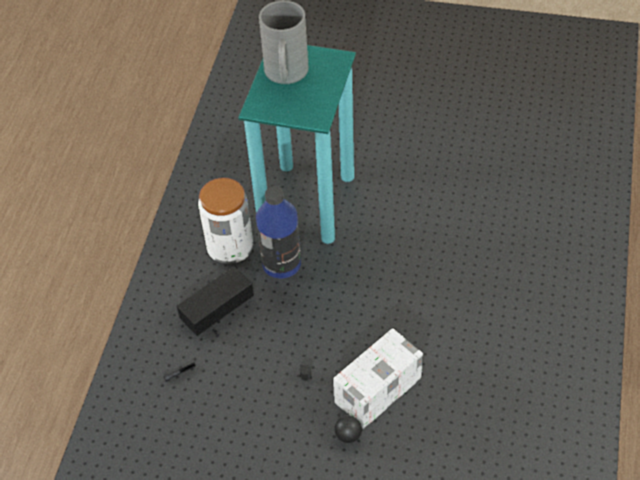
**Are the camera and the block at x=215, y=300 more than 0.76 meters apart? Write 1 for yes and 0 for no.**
1

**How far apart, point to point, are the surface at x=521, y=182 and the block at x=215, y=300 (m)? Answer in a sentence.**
As the crow flies, the surface at x=521, y=182 to the block at x=215, y=300 is 0.61 meters.

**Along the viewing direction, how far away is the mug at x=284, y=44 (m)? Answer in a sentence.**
From the viewpoint of this photo, the mug at x=284, y=44 is 1.71 meters away.

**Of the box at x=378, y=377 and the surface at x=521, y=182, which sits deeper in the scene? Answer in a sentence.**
Out of the box at x=378, y=377 and the surface at x=521, y=182, the one further from the camera is the surface at x=521, y=182.

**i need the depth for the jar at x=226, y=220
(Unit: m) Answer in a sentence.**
The distance from the camera to the jar at x=226, y=220 is 1.84 meters.

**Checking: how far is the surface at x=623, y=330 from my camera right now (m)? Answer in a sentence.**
Seen from the camera, the surface at x=623, y=330 lies at a depth of 1.83 meters.

